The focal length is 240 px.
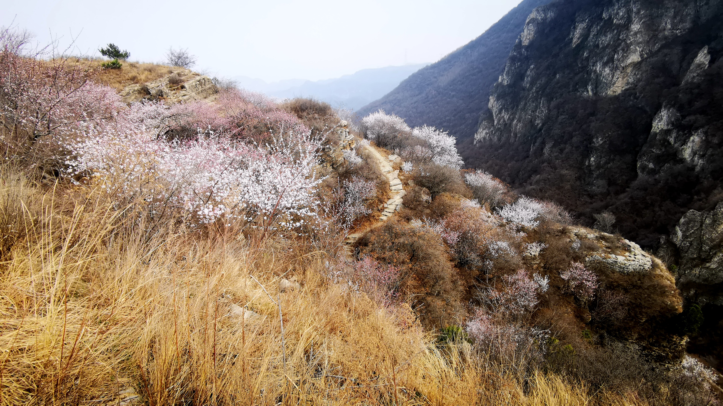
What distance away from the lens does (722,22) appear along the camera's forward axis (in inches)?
1337

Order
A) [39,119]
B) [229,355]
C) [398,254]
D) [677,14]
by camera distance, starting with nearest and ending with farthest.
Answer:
1. [229,355]
2. [39,119]
3. [398,254]
4. [677,14]

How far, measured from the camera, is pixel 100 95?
948 centimetres

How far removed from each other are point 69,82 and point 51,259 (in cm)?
1146

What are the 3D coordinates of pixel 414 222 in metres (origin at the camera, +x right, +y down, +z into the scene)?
(2.66, 0.97, 12.23)

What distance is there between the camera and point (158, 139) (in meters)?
9.12

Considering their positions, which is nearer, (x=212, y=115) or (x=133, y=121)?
(x=133, y=121)

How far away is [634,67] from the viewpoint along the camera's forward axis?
41438 millimetres

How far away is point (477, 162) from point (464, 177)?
119 feet

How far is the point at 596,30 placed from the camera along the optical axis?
49.7 metres

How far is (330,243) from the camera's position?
8172 mm

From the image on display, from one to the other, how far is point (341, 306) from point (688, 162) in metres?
48.8

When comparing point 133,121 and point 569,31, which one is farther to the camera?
point 569,31

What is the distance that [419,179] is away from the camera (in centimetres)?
1555

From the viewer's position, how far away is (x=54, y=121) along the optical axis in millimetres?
6191

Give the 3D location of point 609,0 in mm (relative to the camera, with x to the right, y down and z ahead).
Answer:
(50109, -40967, 49531)

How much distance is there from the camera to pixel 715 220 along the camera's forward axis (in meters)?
23.1

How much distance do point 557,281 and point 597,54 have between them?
194 ft

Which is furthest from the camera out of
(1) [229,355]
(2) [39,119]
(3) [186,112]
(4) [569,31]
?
(4) [569,31]

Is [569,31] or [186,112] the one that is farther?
[569,31]

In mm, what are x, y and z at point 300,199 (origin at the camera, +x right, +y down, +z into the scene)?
(-2015, -114, 8023)

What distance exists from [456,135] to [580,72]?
27918 mm

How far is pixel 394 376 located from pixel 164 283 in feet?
6.63
